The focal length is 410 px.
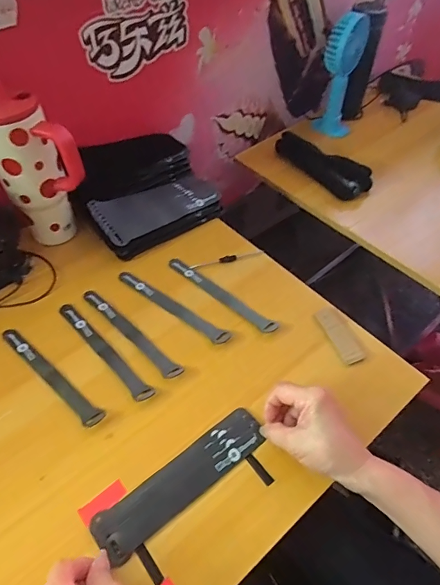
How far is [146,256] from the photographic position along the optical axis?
0.626 m

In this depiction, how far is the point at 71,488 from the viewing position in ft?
1.408

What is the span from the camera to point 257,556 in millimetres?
398

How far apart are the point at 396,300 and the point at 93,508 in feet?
4.024

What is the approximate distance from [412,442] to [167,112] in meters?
0.940

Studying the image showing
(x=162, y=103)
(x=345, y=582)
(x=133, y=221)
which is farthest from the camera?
(x=162, y=103)

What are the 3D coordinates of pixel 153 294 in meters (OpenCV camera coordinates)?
(-0.096, 0.003, 0.588)

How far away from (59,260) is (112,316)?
14.8 centimetres

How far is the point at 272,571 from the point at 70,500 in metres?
0.237

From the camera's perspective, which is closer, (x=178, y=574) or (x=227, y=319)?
(x=178, y=574)

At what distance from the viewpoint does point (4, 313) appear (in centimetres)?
56.6

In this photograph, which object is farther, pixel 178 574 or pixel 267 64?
pixel 267 64

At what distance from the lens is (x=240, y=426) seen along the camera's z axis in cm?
46.1

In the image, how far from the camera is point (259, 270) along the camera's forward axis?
61.6 centimetres

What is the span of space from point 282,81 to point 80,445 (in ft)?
2.621

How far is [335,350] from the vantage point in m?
0.528

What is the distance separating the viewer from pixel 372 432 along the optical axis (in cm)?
45.2

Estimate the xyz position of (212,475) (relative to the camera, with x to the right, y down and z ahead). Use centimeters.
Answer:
(-0.8, 19.6, 43.4)

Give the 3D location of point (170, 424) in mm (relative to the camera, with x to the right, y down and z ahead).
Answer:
(-58, 155, 473)

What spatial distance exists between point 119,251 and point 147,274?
0.053m

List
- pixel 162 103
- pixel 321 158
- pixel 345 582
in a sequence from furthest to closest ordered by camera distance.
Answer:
pixel 321 158, pixel 162 103, pixel 345 582

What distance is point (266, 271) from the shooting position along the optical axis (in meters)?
0.614

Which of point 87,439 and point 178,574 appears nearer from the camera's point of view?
point 178,574
